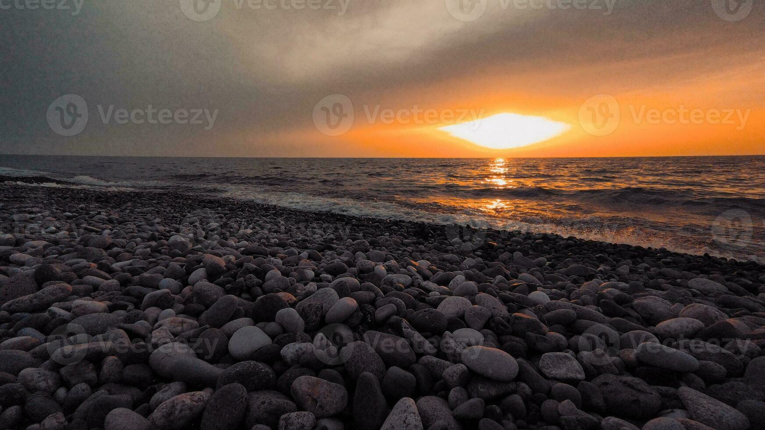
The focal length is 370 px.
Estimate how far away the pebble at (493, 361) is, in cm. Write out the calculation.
Edge pixels: (461, 352), (518, 372)
Physical span ≈ 10.5 cm
Apparent span = √((518 - 461)² + (372 - 352)²) = 60 px
Distance from the camera = focal length · physical span / apparent span = 370 · 10.5 / 60 = 64.8 cm
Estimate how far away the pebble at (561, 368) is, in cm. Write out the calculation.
Edge pixels: (538, 367), (582, 367)
Physical span ≈ 8.1 cm
Apparent span = 582 - 538 = 44 px
Distance from the camera = focal length · physical span / apparent span = 370 · 8.1 / 44 = 68.1 cm
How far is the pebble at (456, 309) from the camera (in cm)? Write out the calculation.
Edge pixels: (465, 298), (446, 319)
Physical span ≈ 6.4 cm
Apparent span = √((465 - 446)² + (319 - 298)²) = 28 px
Distance from the camera = focal length · physical span / apparent span = 370 · 6.4 / 28 = 84.6 cm
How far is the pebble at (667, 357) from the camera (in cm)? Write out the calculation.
Edge pixels: (635, 350), (699, 366)
Physical span ≈ 12.1 cm
Apparent span = √((699 - 635)² + (366 - 350)²) = 66 px
Distance from the camera = focal length · physical span / apparent span = 370 · 12.1 / 66 = 67.8 cm
